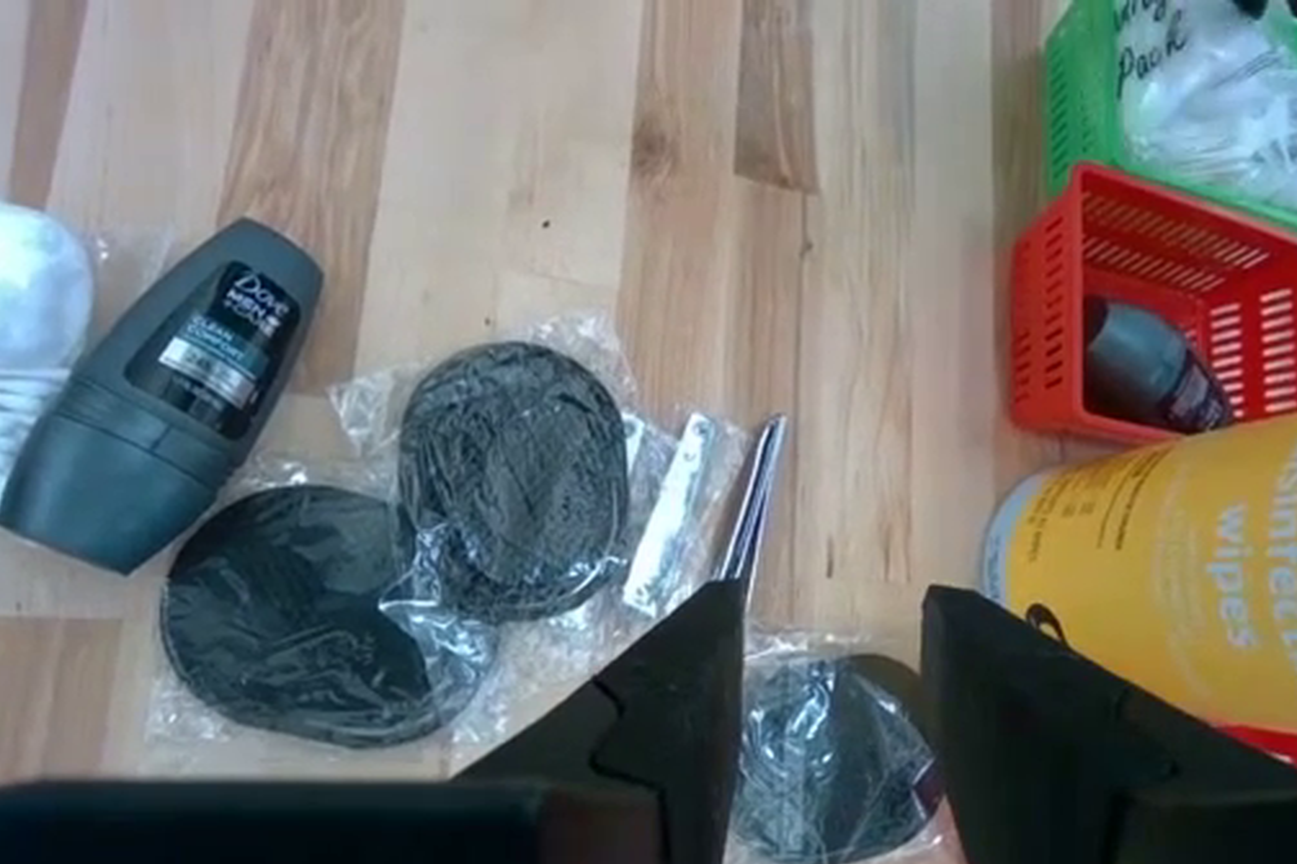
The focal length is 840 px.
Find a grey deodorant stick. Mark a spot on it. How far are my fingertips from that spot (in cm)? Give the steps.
Where the fingertips would meet: at (837, 613), depth ~ 10.9 cm
Grey deodorant stick: at (161, 388), depth ~ 22.1 cm
Forward = object depth - fingertip depth = 22.1 - 10.9 = 11.2 cm
Right of the fingertips ~ -16.9 cm
Down from the fingertips ~ -4.0 cm
Total distance = sqrt(forward**2 + right**2 + down**2) = sqrt(11.2**2 + (-16.9)**2 + (-4.0)**2) = 20.7 cm
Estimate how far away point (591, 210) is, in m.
0.319
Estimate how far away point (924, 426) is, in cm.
36.4
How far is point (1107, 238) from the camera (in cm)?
38.9
